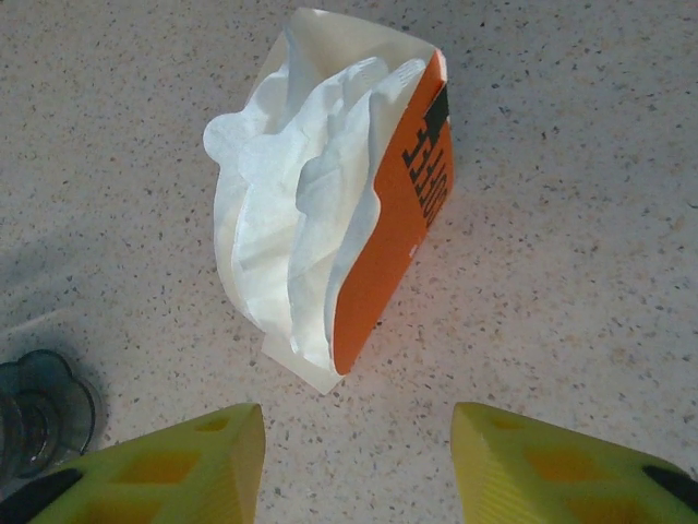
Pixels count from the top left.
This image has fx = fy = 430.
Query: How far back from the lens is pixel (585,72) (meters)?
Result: about 0.224 m
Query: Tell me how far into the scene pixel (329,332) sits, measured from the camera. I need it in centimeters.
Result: about 16.0 cm
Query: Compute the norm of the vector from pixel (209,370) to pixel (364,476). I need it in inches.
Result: about 4.1 in
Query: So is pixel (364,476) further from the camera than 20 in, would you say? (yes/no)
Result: no
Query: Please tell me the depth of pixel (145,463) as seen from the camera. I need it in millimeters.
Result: about 71 mm
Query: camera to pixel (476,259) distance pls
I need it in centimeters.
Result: about 21.9 cm
